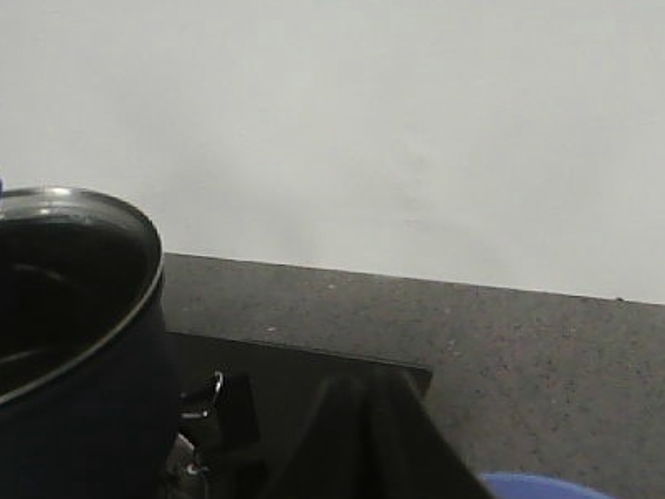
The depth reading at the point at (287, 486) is 0.084 metres.
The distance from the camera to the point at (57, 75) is 0.633 metres.
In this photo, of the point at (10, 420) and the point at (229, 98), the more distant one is the point at (229, 98).
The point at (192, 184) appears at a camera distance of 0.645 metres.
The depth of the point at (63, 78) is 0.633 metres.
